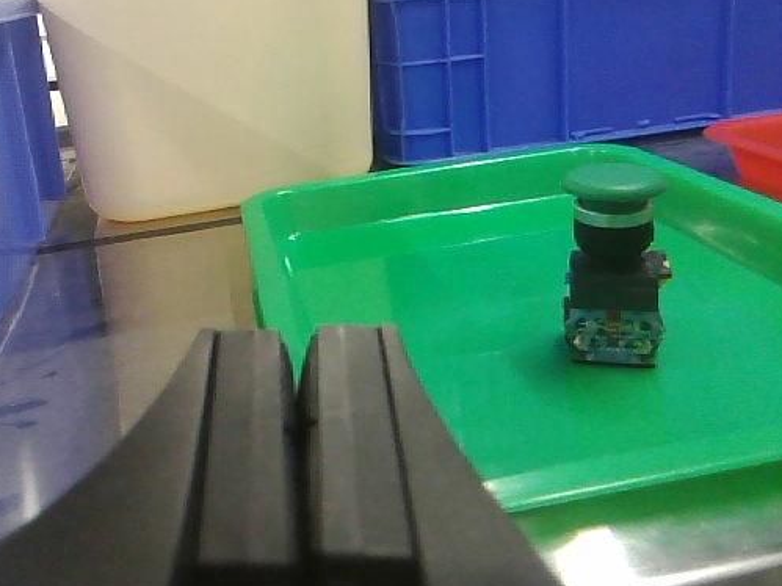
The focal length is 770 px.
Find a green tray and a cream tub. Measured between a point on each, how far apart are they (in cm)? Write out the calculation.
Green tray: pixel (441, 235), depth ≈ 47.2 cm
Cream tub: pixel (207, 30), depth ≈ 52.4 cm
Difference in the image plane ≈ 20.2 cm
Depth difference = 52.4 - 47.2 = 5.2 cm
Total distance = sqrt(difference in the image plane^2 + depth difference^2) = sqrt(20.2^2 + 5.2^2) = 20.9 cm
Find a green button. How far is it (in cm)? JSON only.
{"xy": [613, 262], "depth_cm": 30.0}
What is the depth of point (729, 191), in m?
0.402
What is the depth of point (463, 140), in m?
0.605
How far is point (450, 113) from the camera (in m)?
0.598
